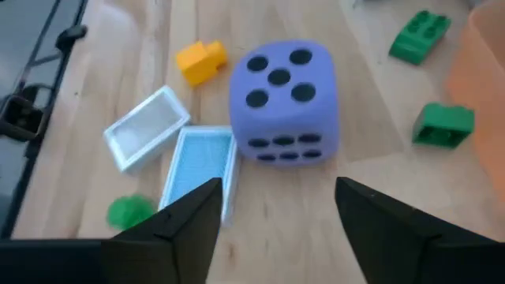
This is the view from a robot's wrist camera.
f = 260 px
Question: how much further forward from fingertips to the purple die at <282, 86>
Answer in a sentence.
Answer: Along where the gripper points, the separation between its tips and the purple die at <282, 86> is 86mm.

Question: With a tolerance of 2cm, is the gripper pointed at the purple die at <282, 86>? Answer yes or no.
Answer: no

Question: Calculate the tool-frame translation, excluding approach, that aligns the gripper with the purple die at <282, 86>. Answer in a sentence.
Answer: To line the gripper up with the purple die at <282, 86> in its own frame, it should move 10mm to the right and 31mm up.

